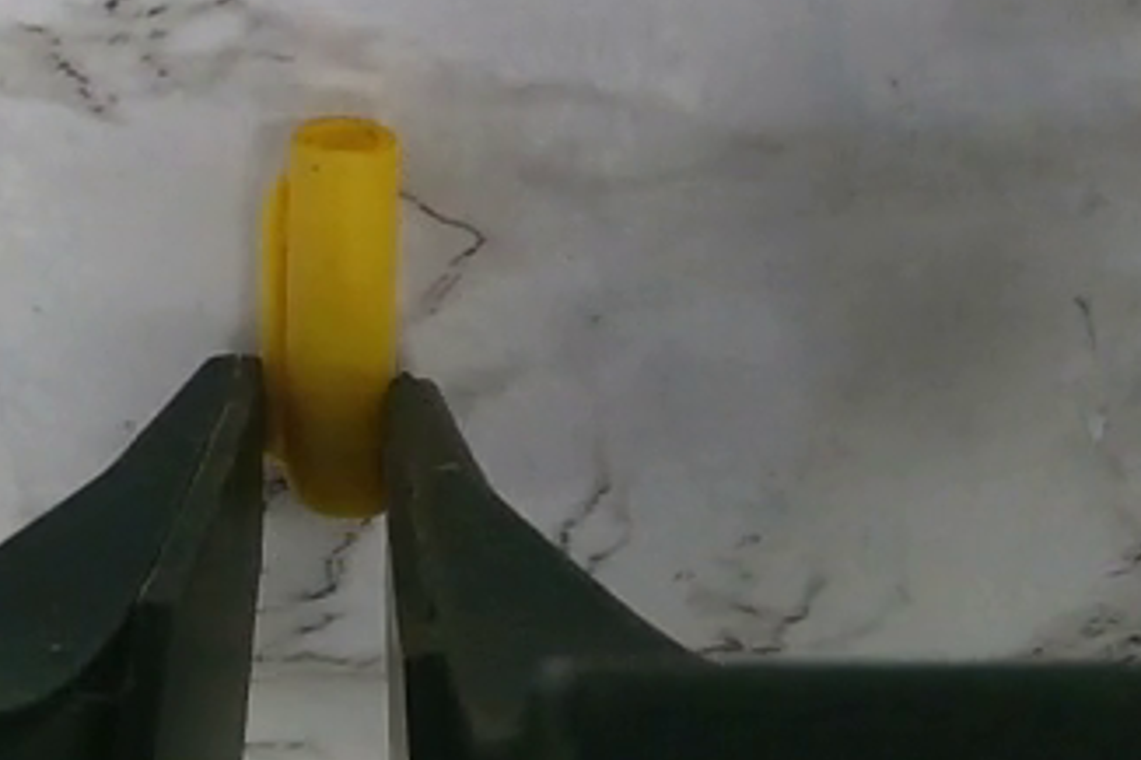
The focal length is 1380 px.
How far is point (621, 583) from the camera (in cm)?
16.6
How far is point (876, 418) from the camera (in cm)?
15.9
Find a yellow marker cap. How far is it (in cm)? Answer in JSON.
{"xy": [334, 204], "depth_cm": 13.4}
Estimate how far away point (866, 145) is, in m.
0.14
